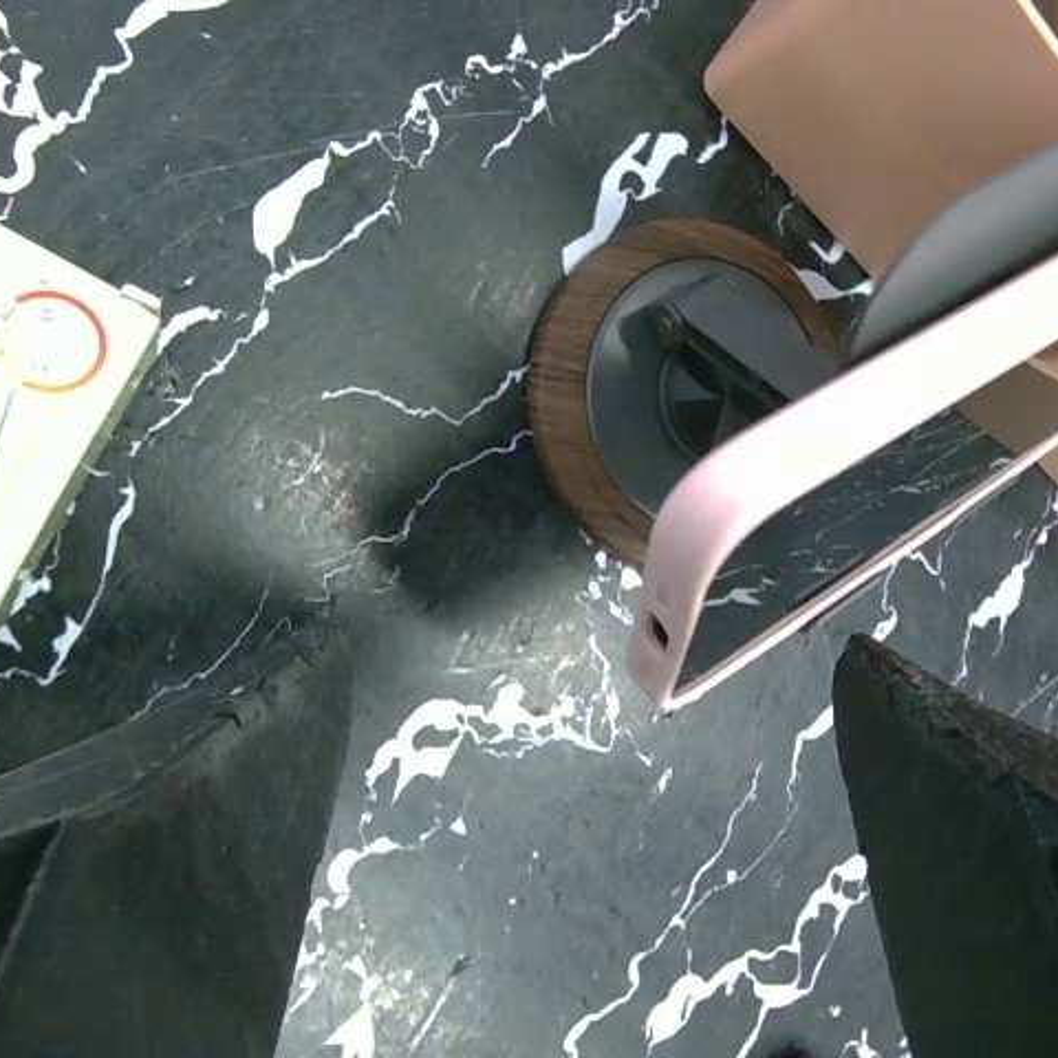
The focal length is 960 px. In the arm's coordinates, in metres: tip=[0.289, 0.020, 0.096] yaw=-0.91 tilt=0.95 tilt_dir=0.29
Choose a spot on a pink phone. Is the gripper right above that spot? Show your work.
Pink phone: pixel (754, 490)
Where the gripper would land: (431, 608)
Error right in the picture ~ 0.010 m
Error up in the picture ~ 0.024 m
Picture right, in the arm's axes = (cos(yaw), sin(yaw)) = (cos(-0.91), sin(-0.91)) = (0.614, -0.790)
Picture up, in the arm's axes = (-sin(yaw), cos(yaw)) = (0.790, 0.614)
Move = error right * picture right + error up * picture up = 0.010 * (0.614, -0.790) + 0.024 * (0.790, 0.614) = (0.025, 0.007) m
Target = tip + move = (0.289, 0.020) + (0.025, 0.007) = (0.314, 0.027) m
Distance to move = sqrt(0.025**2 + 0.007**2) = 0.026 m
Lined up (within 0.02 m)? 0.026 >= 0.02, so no
